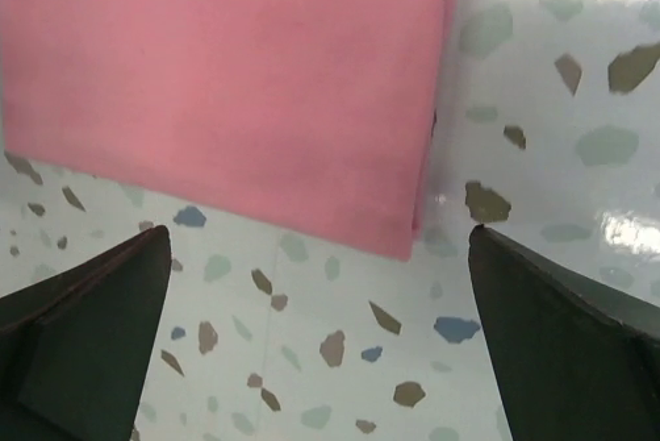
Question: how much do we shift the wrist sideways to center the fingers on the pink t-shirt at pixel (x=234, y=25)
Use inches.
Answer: Left: 1.4 inches

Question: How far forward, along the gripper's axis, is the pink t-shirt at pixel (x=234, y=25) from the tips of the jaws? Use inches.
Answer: 4.3 inches

